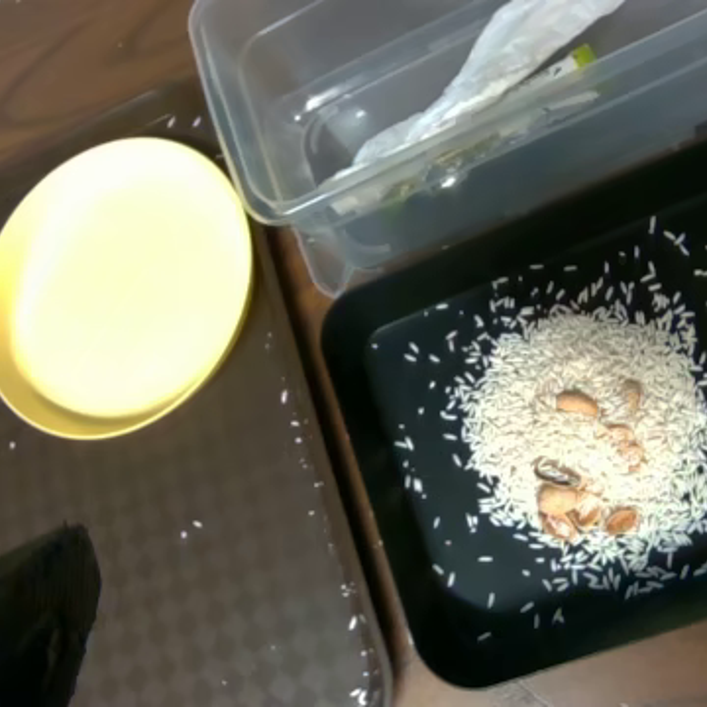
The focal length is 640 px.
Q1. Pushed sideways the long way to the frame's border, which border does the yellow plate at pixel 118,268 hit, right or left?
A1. right

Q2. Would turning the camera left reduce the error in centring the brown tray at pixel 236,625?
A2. yes

